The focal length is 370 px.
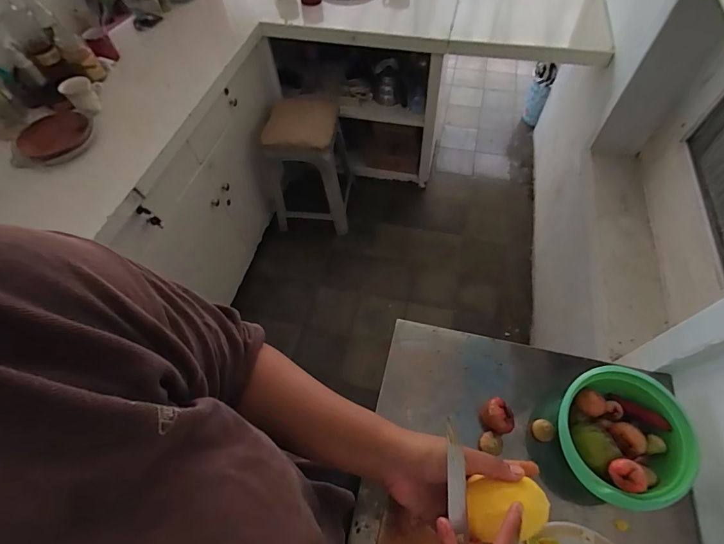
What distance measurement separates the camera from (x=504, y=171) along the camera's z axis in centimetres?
199.6

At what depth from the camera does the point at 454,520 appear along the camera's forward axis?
30.8cm

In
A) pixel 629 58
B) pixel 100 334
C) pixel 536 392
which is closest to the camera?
pixel 100 334

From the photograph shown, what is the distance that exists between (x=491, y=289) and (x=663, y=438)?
42.01 inches

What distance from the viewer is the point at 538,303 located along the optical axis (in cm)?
141.1

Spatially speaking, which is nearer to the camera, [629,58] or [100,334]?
[100,334]

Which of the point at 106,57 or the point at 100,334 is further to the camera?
the point at 106,57

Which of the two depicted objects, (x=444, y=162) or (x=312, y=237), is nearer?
(x=312, y=237)

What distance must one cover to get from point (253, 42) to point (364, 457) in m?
1.537

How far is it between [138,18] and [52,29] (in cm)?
32.0

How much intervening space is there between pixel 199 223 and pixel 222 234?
0.104 metres

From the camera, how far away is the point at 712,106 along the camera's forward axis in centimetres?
83.6

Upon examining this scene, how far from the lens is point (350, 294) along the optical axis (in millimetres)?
1671

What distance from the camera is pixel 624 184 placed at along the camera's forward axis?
3.496ft

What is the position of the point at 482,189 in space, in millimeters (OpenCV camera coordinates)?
(645, -435, 1935)

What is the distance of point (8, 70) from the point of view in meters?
1.093

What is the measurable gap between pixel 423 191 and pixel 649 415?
1523 millimetres

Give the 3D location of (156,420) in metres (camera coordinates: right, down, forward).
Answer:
(-0.102, 0.074, 0.186)

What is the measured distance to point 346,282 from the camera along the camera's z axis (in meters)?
1.693

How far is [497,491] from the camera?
0.325m

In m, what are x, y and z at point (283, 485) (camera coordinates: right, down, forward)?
(-0.055, 0.152, 0.260)

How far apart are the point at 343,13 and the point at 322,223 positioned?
34.35 inches

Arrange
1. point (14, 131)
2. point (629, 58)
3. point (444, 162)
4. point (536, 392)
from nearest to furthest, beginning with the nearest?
point (536, 392), point (14, 131), point (629, 58), point (444, 162)
